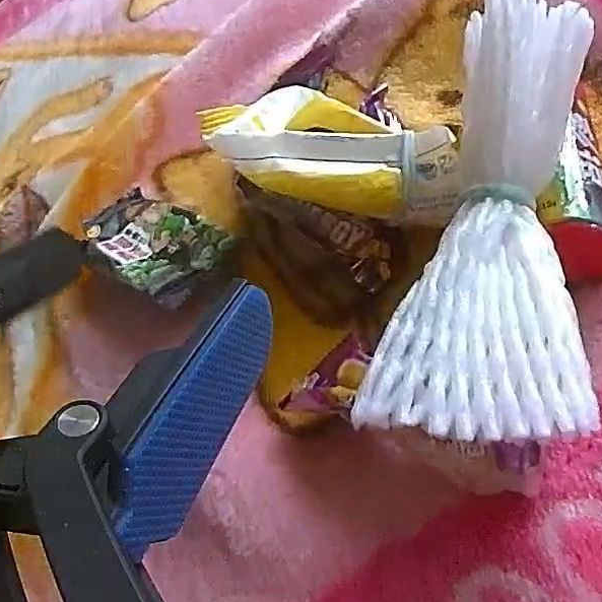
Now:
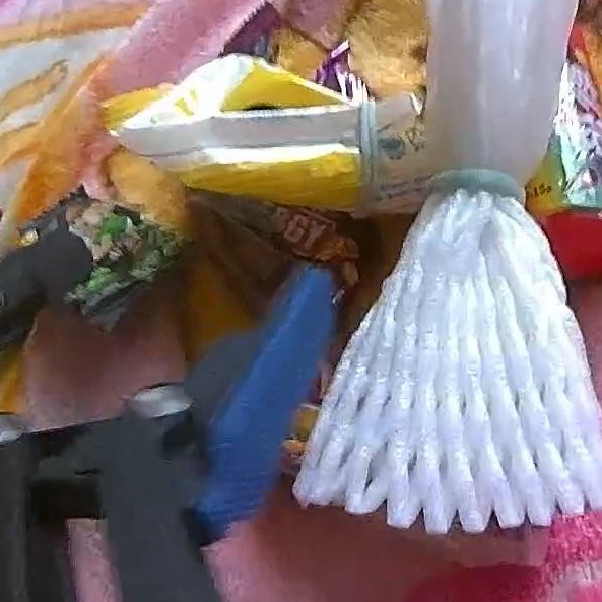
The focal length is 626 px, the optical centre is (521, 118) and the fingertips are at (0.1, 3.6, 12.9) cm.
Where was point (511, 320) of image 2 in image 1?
[524, 291]
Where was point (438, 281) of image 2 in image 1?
[470, 261]
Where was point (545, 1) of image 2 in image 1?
[559, 61]
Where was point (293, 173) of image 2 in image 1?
[347, 183]
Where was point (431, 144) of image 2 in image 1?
[461, 167]
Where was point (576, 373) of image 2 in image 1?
[571, 333]
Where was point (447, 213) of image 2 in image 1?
[478, 214]
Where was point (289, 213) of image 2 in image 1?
[335, 218]
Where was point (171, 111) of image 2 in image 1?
[249, 124]
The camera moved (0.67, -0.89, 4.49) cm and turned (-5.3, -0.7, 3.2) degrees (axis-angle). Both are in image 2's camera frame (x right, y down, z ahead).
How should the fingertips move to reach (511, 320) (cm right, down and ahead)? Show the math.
In image 1: (524, 291)
Lens distortion: small
Without the rotation = (524, 291) rotated by (5.3, 0.7, -3.2) degrees = (539, 229)
Disparity in y = 229 − 320 = -91 px
Pixels from centre = 229 − 118 = 111 px
Depth = (focal length × move down − pixels from centre × move ahead) / disparity = (626 × (-0.89) − 111 × 4.49) / (-91) = (-557.14 − 498.39) / (-91) = -1055.53 / (-91) = 11.6 cm
Right of the camera ≈ -0.2 cm
Down from the camera ≈ 3.9 cm
Offset = (right, down, depth) − fingertips = (-0.2, 3.9, 11.6) − (0.1, 3.6, 12.9) = (-0.3, 0.3, -1.3) cm
Is that point where the fingertips would close? yes
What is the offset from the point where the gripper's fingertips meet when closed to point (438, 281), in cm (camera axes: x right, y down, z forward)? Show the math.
In image 1: (470, 261)
Lens distortion: small
Without the rotation = (470, 261) rotated by (5.3, 0.7, -3.2) degrees = (485, 203)
Disparity in y = 203 − 281 = -78 px
Pixels from centre = 203 − 118 = 85 px
Depth = (focal length × move down − pixels from centre × move ahead) / disparity = (626 × (-0.89) − 85 × 4.49) / (-78) = (-557.14 − 381.65) / (-78) = -938.79 / (-78) = 12.0 cm
Right of the camera = (x − centre x) × depth / focal length = (438 − 521) × 12.0 / 626 = -1.6 cm
Down from the camera = (y − centre y) × depth / focal length = (281 − 118) × 12.0 / 626 = 3.1 cm
Offset = (right, down, depth) − fingertips = (-1.6, 3.1, 12.0) − (0.1, 3.6, 12.9) = (-1.7, -0.5, -0.9) cm
Is that point where the fingertips would close? yes
